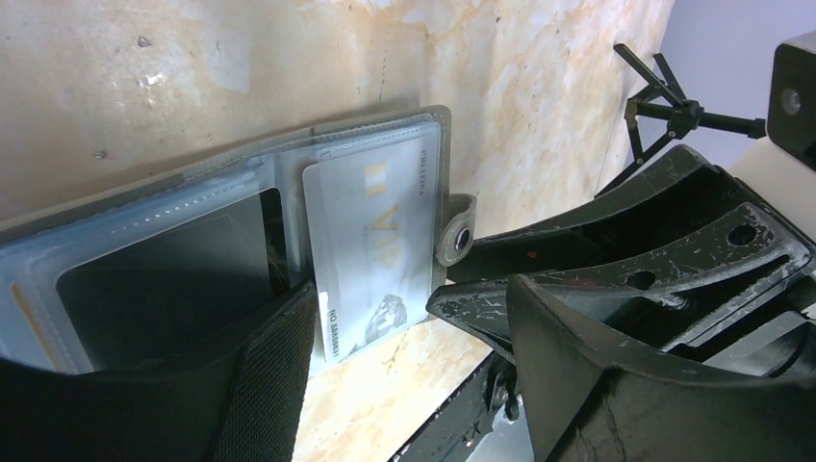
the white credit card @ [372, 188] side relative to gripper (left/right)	Left.
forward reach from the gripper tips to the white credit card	2.0 cm.
